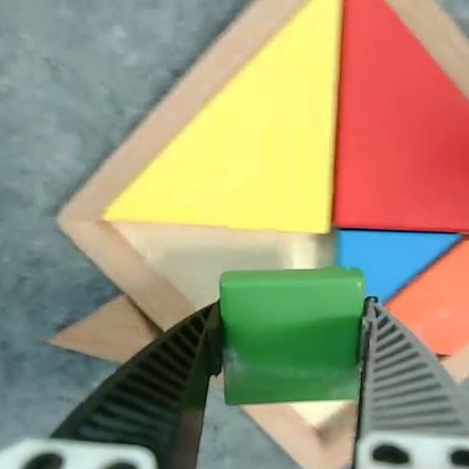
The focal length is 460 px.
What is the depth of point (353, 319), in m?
0.12
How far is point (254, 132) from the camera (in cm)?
13.0
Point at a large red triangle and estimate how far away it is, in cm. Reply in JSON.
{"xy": [424, 164], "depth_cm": 12.6}
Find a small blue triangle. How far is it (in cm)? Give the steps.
Position in the image: (392, 257)
Edges: (396, 293), (398, 231)
Span in pixels = √((398 - 396)² + (293 - 231)²) = 62 px
Actual span ≈ 1.9 cm
Depth = focal length · actual span / span in pixels = 460 · 1.9 / 62 = 14.1 cm
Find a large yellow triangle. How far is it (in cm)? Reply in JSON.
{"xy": [248, 166], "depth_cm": 13.2}
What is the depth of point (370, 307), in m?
0.12
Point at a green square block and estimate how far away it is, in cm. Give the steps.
Position in the image: (291, 320)
Edges: (291, 270), (297, 400)
Span in pixels = √((297 - 291)² + (400 - 270)²) = 130 px
Actual span ≈ 3.6 cm
Depth = focal length · actual span / span in pixels = 460 · 3.6 / 130 = 12.7 cm
